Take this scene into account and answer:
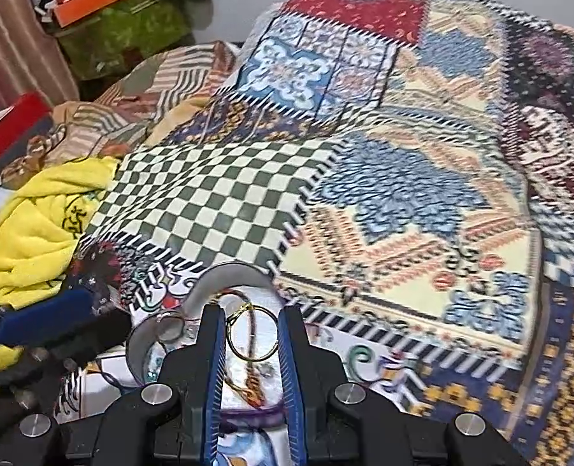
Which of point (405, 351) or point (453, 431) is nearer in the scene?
point (453, 431)

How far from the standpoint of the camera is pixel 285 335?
10.8 centimetres

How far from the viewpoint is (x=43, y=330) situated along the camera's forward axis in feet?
0.522

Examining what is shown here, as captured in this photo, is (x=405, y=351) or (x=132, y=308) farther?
(x=132, y=308)

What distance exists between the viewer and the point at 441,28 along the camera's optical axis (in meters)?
0.546

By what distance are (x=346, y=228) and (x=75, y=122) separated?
877 mm

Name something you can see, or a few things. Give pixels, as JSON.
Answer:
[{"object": "gold ring", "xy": [251, 340]}]

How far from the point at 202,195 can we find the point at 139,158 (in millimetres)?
151

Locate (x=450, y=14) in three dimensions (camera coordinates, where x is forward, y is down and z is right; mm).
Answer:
(555, -365, 288)

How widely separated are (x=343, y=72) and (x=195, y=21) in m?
1.397

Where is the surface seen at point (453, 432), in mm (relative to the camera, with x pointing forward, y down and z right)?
(66, 40, 34)

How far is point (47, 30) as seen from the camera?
133.2 centimetres

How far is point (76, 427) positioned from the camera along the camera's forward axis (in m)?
0.065

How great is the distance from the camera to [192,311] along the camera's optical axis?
23.3 centimetres

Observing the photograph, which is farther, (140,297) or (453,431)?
(140,297)

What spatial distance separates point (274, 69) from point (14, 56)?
1525mm

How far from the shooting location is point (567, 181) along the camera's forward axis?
1.258 ft

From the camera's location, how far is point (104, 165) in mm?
518
